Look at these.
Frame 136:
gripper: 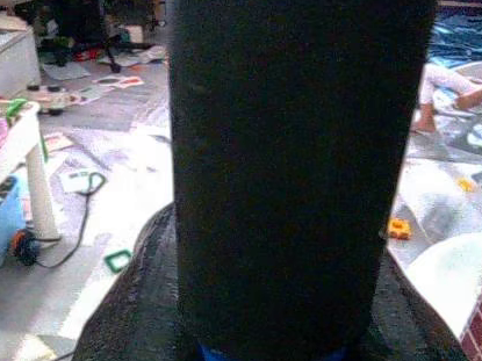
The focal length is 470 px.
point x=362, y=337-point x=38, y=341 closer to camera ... point x=362, y=337
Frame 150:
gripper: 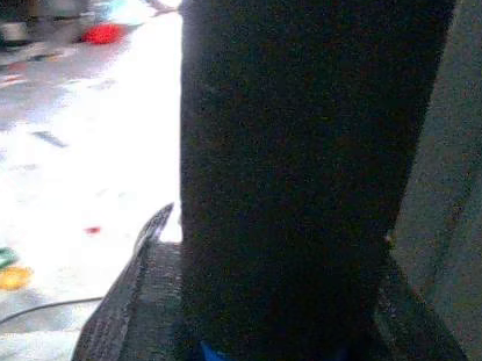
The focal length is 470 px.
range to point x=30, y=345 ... 101 cm
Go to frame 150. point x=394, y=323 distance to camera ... 6 cm
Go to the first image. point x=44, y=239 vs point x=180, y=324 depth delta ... 117 cm
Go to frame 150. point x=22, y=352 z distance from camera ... 99 cm
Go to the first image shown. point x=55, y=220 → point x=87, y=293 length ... 24 cm
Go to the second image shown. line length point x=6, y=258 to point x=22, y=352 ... 32 cm
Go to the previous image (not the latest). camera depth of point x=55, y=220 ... 124 cm
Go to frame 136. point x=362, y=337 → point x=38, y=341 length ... 109 cm
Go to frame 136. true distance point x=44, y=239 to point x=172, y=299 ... 129 cm
